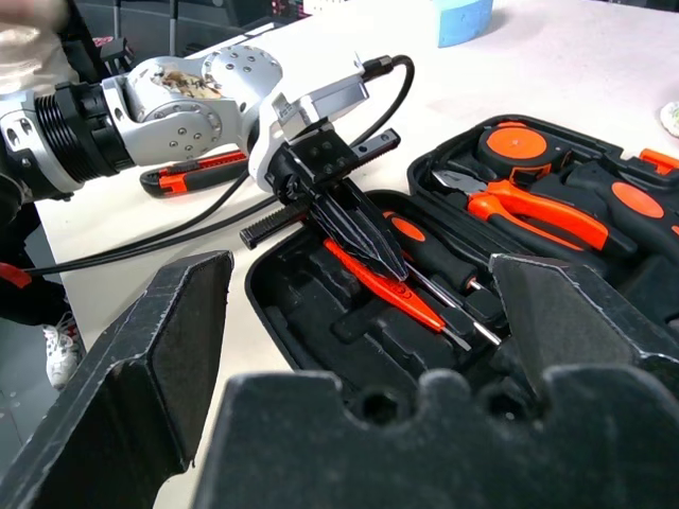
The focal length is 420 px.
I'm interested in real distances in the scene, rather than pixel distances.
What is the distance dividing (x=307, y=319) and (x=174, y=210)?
19.0cm

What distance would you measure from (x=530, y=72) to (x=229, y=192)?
352mm

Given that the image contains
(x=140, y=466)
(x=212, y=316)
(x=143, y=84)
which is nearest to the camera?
(x=140, y=466)

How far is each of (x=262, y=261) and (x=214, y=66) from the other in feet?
0.415

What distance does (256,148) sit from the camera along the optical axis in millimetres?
258

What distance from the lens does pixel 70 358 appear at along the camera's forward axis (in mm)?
967

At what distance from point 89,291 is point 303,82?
0.753ft

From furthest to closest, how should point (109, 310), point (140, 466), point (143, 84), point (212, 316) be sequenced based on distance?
point (109, 310) > point (143, 84) > point (212, 316) > point (140, 466)

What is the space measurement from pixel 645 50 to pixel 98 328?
1.968 feet

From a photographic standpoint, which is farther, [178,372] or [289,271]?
[289,271]

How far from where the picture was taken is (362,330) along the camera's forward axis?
0.249 metres

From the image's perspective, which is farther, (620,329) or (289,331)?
(289,331)

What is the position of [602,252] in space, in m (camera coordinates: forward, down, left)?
(0.252, 0.001, -0.162)

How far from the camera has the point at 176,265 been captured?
0.080m

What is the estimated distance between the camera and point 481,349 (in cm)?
22.1

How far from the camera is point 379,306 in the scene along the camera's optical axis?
25.7 centimetres

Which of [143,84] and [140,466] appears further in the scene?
[143,84]

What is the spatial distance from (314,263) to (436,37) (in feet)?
1.323

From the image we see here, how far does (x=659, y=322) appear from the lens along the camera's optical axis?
0.217 metres

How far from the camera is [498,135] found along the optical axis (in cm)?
33.0

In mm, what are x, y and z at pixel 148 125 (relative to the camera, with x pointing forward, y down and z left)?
(246, -74, 109)

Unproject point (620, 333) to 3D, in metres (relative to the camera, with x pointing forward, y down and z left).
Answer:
(0.062, 0.012, -0.042)

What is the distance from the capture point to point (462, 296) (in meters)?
0.245
